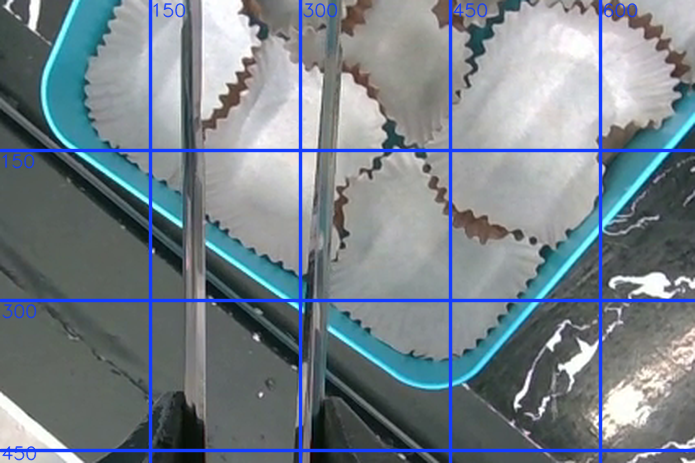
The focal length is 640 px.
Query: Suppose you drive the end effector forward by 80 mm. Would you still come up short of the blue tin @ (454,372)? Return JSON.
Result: {"answer": false}
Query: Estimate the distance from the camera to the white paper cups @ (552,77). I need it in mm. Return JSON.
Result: {"answer_mm": 210}
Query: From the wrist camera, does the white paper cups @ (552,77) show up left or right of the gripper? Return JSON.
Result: {"answer": "right"}
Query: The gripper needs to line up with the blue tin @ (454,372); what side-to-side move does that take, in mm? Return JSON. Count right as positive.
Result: {"right_mm": 69}
